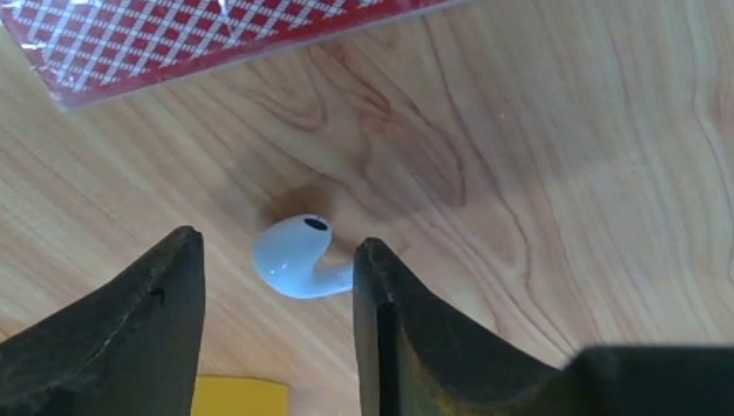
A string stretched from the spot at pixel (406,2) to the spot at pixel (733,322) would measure 14.1 centimeters.
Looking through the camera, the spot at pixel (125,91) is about 10.8 centimeters away.
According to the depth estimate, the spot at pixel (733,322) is 19.3 centimeters from the camera.
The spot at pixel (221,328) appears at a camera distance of 18.9 centimeters.
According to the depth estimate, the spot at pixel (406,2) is 10.0 centimeters from the camera.
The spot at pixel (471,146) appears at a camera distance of 14.7 centimeters.
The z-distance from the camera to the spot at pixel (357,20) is 10.1 centimeters.
